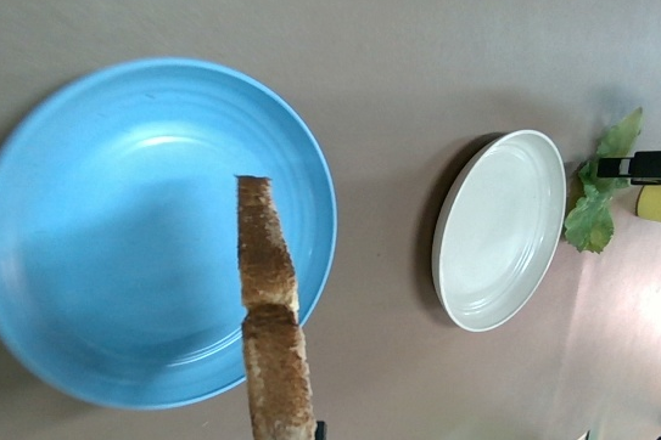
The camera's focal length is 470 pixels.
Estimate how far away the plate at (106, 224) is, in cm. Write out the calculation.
Actual size ≈ 19.6 cm
Edges: (19, 359), (285, 103)
Size in pixels = √((285 − 19)² + (359 − 103)²) = 369 px
Distance = focal length × actual size / size in pixels = 470 × 19.6 / 369 = 25.0 cm
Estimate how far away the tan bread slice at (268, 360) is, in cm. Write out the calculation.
Actual size ≈ 1.6 cm
Edges: (246, 364), (304, 356)
Size in pixels = √((304 − 246)² + (364 − 356)²) = 59 px
Distance = focal length × actual size / size in pixels = 470 × 1.6 / 59 = 12.7 cm
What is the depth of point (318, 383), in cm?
39.6
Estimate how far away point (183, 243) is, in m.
0.277
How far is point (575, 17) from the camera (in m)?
0.463
